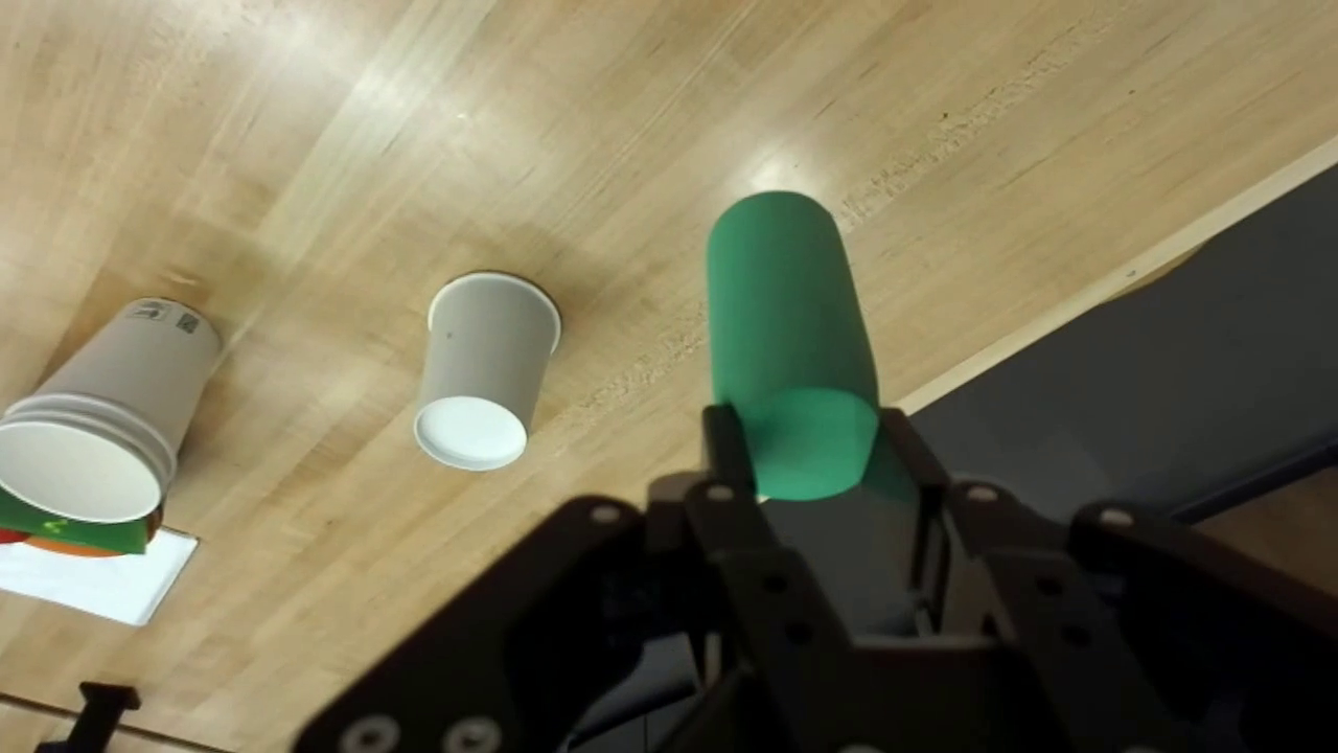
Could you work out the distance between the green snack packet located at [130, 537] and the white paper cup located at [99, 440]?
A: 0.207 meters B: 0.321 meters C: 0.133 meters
C
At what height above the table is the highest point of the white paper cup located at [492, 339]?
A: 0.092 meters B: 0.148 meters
A
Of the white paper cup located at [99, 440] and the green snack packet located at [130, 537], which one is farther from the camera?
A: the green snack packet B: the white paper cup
A
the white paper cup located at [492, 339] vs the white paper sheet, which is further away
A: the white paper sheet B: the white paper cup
A
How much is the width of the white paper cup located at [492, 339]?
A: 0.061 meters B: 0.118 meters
A
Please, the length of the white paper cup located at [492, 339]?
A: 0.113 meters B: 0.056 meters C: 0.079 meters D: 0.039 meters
A
